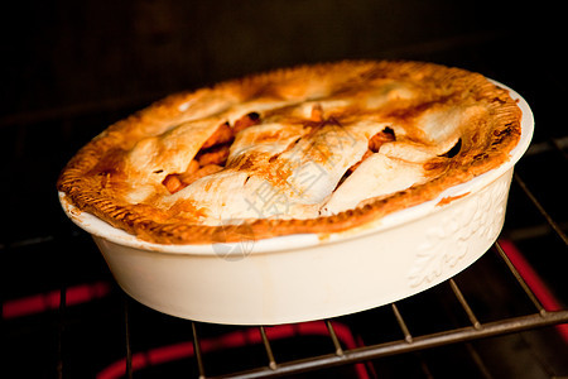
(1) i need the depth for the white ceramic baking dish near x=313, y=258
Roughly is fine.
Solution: about 48 cm
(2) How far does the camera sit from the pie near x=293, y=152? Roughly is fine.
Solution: about 55 cm
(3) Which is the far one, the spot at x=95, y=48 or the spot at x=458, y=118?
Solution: the spot at x=95, y=48
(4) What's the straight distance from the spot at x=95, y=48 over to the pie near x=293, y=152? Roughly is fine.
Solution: about 24 cm
